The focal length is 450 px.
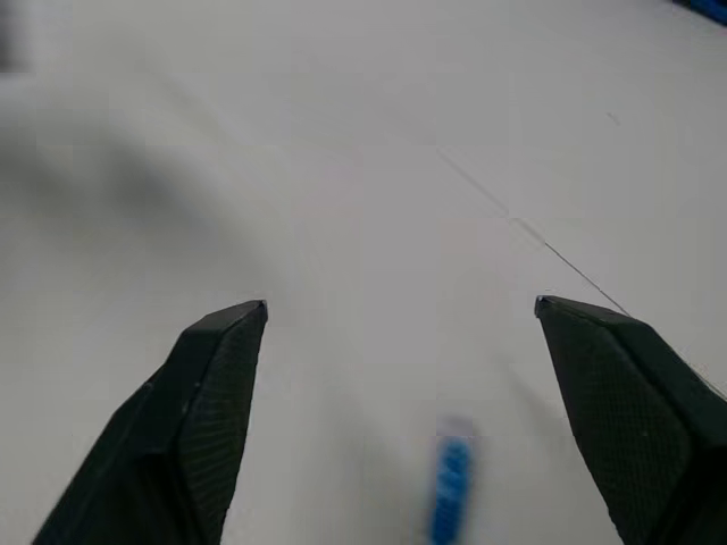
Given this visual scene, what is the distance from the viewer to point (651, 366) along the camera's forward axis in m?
0.066

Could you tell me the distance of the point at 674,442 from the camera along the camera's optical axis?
0.193ft

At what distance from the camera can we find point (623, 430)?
6.9cm

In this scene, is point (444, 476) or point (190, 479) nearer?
point (190, 479)

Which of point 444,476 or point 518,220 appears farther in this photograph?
point 518,220

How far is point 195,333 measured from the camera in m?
0.075

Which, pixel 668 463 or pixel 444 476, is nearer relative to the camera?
pixel 668 463

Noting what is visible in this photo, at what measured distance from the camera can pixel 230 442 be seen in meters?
0.075

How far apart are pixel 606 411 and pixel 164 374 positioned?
0.229 ft

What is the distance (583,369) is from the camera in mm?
81

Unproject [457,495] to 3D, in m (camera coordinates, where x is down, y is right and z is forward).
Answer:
(0.076, 0.032, 0.151)

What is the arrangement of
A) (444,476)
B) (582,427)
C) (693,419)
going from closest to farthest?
(693,419) → (582,427) → (444,476)

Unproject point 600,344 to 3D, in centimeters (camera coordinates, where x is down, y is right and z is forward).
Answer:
(1.3, 4.1, 7.6)

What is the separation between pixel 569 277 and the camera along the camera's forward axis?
0.787 ft

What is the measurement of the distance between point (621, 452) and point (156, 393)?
70mm

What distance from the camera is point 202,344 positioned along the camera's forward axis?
71 mm

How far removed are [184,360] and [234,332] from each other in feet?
0.038

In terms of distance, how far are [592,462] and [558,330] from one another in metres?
0.026

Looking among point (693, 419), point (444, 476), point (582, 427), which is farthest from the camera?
point (444, 476)

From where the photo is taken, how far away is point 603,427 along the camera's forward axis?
0.074m

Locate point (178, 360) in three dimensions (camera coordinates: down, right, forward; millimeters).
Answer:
(14, -28, 69)

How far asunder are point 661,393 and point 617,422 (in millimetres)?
11

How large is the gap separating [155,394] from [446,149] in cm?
27.4
